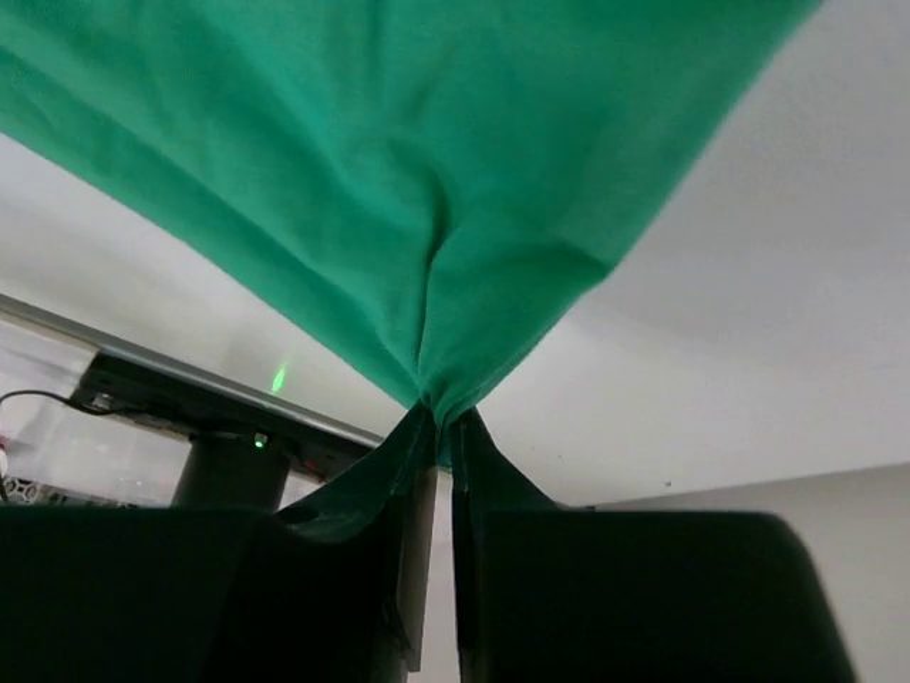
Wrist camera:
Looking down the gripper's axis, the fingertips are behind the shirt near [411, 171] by 48 mm.
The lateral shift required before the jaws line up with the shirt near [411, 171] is 9 mm left.
